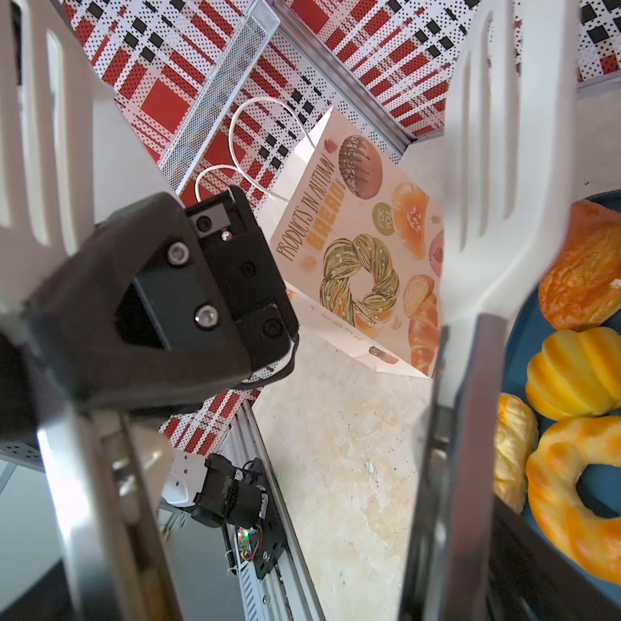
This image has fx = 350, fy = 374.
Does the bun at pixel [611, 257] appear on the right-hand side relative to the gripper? Yes
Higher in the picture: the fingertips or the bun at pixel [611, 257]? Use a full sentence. In the picture, the bun at pixel [611, 257] appears higher than the fingertips.
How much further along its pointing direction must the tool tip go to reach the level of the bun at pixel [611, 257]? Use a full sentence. The axial distance from the jaws to the bun at pixel [611, 257] is 22.9 cm.
